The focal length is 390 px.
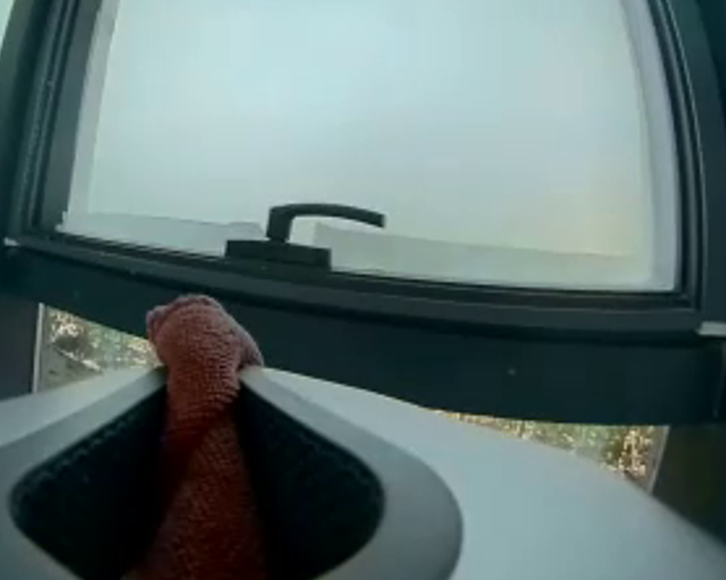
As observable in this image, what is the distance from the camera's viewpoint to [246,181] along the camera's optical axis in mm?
451

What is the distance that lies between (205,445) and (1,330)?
25.29 inches

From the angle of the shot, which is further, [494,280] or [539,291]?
[494,280]

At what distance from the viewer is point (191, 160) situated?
0.460m

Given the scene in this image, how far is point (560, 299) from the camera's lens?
36.1cm

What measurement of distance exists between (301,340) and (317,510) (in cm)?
31.1

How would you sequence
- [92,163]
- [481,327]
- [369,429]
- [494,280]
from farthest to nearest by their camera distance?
[92,163] > [494,280] > [481,327] > [369,429]

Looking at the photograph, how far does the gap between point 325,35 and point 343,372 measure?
0.379 meters

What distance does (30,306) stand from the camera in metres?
0.507

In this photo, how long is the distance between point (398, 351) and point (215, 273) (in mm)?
192

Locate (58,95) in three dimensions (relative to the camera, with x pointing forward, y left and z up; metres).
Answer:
(0.431, 0.456, 0.289)

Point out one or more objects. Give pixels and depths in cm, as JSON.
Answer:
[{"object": "dark red cloth", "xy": [186, 531], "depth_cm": 8.6}]

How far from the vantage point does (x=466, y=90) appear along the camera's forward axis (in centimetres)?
40.4

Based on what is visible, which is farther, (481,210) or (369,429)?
(481,210)

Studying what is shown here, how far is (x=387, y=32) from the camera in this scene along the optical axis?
40.7cm

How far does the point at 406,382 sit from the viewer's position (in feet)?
1.241

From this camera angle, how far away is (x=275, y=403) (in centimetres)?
9.0

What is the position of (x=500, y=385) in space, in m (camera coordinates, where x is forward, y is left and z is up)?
(0.366, -0.118, -0.082)
